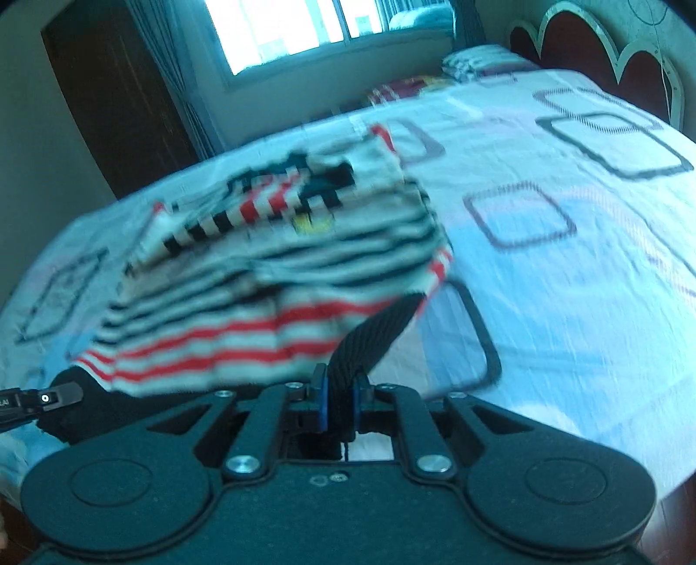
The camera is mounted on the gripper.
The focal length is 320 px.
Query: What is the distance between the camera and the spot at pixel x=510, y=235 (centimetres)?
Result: 27.9 cm
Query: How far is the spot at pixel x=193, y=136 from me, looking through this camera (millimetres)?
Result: 1853 mm
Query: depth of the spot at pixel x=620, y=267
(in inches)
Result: 8.4 in
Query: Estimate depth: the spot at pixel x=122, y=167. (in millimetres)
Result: 1977 mm
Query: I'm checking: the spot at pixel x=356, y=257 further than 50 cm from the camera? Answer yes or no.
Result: no
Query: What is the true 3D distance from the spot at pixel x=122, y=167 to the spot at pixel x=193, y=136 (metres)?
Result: 0.731 m
